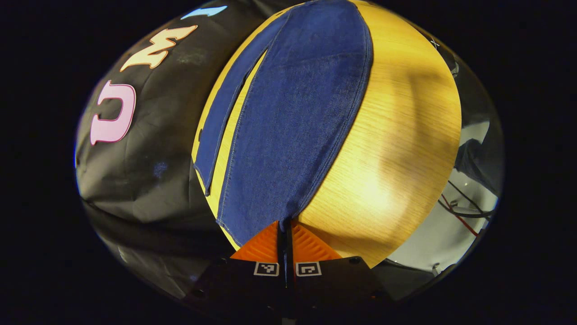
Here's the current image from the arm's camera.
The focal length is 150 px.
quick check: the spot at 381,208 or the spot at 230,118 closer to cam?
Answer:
spot at 381,208
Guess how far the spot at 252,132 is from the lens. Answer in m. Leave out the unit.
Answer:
0.180
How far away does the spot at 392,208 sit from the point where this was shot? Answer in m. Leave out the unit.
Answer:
0.074
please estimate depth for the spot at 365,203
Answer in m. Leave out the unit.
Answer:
0.088
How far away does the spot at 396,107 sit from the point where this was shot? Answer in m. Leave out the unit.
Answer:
0.070
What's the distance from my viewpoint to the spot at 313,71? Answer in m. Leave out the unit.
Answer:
0.115
